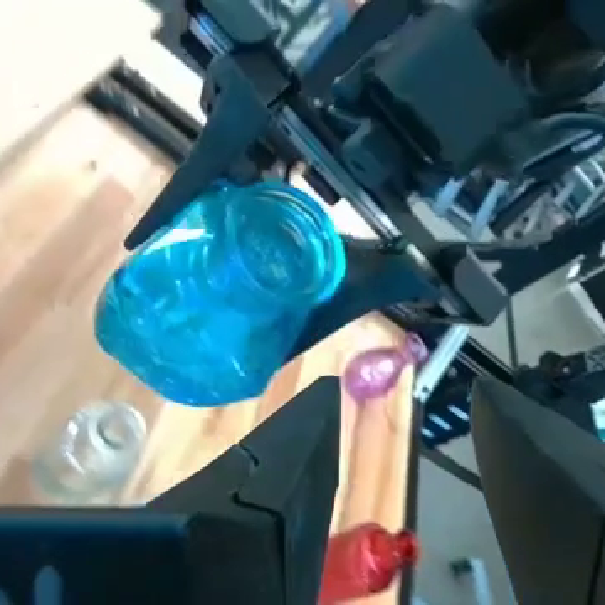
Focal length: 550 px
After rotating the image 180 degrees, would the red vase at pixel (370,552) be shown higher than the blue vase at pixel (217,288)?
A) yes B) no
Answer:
A)
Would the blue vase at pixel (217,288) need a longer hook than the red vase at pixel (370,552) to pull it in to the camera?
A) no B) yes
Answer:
A)
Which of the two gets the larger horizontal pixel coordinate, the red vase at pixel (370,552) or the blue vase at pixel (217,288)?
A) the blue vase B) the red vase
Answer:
B)
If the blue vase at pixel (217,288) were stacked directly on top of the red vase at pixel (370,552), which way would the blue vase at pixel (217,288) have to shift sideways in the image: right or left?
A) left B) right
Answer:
B)
